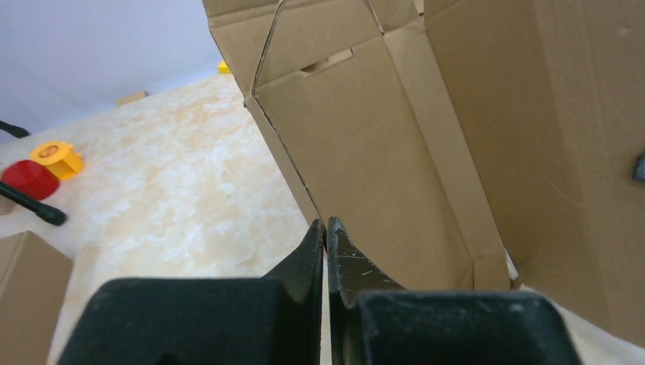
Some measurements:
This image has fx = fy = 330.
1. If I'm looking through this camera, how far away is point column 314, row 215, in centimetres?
16.0 cm.
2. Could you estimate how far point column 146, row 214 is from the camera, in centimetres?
37.8 cm.
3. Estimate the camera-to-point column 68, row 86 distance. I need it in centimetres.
53.6 cm.
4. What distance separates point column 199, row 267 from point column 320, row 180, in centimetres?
21.5 cm.
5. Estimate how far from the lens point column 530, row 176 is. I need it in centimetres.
19.4 cm.
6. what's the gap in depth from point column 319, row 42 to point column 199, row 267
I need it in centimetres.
15.5 cm.
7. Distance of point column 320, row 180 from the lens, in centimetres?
16.4 cm.
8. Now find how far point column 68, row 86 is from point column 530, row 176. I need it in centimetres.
66.6 cm.
